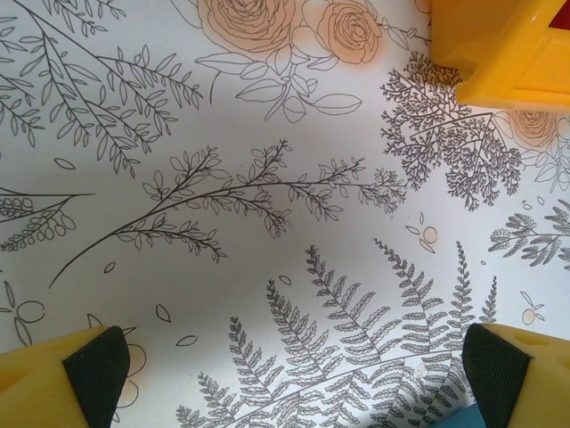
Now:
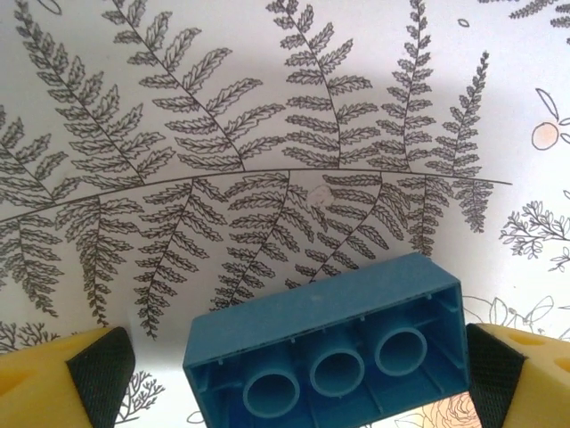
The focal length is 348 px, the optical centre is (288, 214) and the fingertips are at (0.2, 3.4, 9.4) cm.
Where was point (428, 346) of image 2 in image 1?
out of view
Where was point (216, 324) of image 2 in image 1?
out of view
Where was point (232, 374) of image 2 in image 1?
out of view
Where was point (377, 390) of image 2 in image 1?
out of view
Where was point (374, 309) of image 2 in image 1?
out of view
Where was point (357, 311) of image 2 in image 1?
out of view
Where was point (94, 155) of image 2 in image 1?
[299, 365]
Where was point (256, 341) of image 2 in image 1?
out of view
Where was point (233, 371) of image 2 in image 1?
out of view
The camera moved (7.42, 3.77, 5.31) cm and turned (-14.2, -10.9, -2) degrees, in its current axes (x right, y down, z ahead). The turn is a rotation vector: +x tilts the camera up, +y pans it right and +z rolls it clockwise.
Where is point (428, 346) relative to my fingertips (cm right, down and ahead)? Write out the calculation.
Same point in image 1: out of view, so can't triangulate
Depth ≈ 9.4 cm
Right of the camera = (x - centre x) · depth / focal length = (428 - 288) · 9.4 / 348 = 3.8 cm
Down from the camera = (y - centre y) · depth / focal length = (346 - 214) · 9.4 / 348 = 3.6 cm
Offset = (right, down, depth) - fingertips = (3.8, 3.6, 9.4) - (0.2, 3.4, 9.4) = (3.6, 0.2, 0.0) cm
Between the fingers? maybe
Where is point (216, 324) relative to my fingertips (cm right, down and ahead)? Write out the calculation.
Same point in image 1: out of view, so can't triangulate
Depth ≈ 8.9 cm
Right of the camera = (x - centre x) · depth / focal length = (216 - 288) · 8.9 / 348 = -1.8 cm
Down from the camera = (y - centre y) · depth / focal length = (324 - 214) · 8.9 / 348 = 2.8 cm
Offset = (right, down, depth) - fingertips = (-1.8, 2.8, 8.9) - (0.2, 3.4, 9.4) = (-2.0, -0.6, -0.5) cm
Between the fingers? yes
